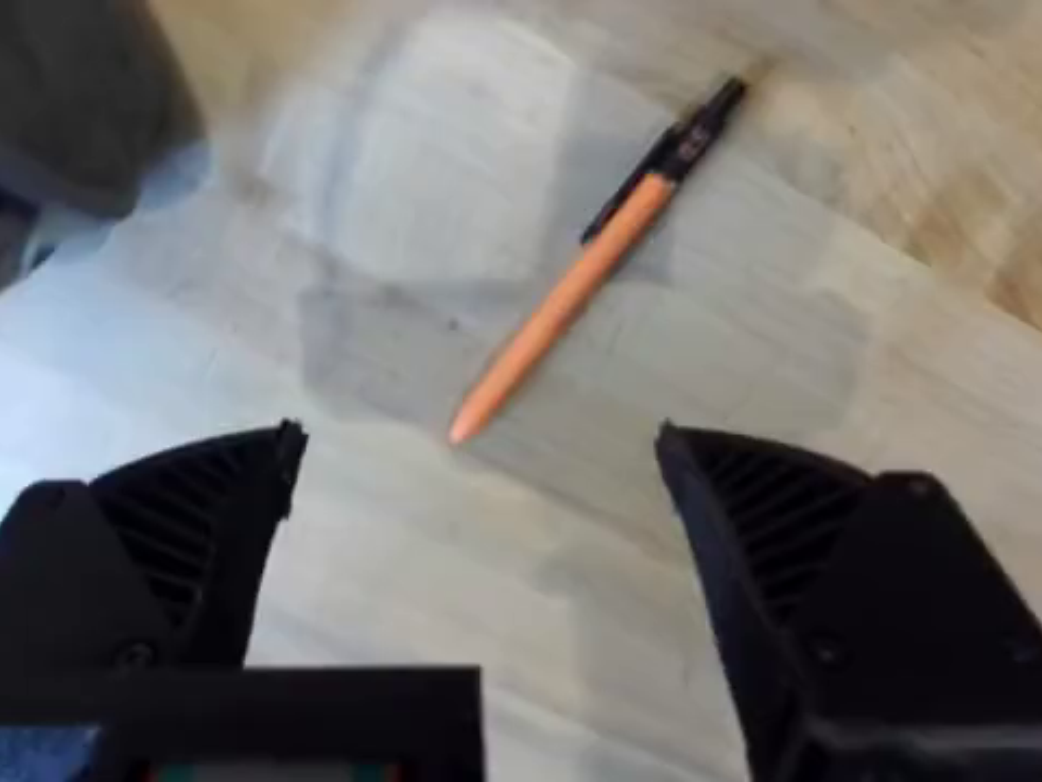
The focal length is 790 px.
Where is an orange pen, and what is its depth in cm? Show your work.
Pixel: (632, 209)
Edges: (449, 439), (738, 78)
Apparent size = √((738 - 449)² + (439 - 78)²) = 462 px
True size ≈ 14.9 cm
Distance = focal length × true size / apparent size = 790 × 14.9 / 462 = 25.5 cm
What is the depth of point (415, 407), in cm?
28.9
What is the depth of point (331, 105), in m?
0.25
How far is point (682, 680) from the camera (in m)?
0.33
